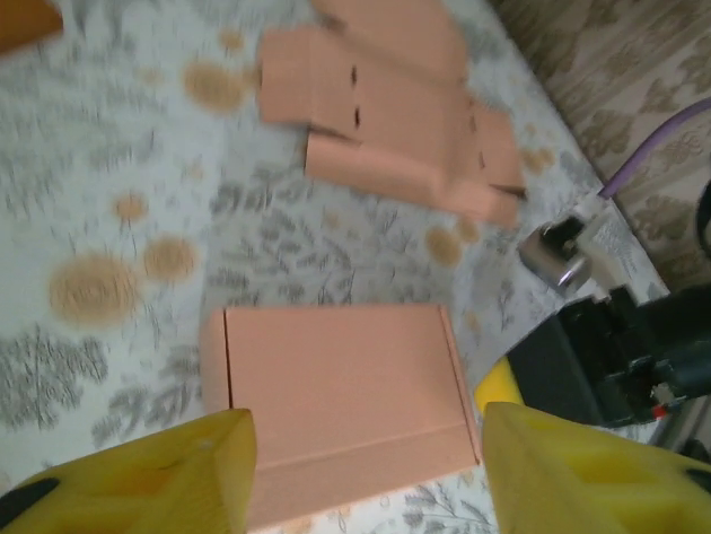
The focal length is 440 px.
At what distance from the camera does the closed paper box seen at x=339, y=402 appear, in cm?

23 cm

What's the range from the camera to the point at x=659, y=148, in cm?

56 cm

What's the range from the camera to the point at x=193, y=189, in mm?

282 mm

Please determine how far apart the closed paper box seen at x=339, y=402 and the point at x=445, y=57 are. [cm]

42 cm

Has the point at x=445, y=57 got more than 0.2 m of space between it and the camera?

yes

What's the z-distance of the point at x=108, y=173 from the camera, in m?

0.26 m

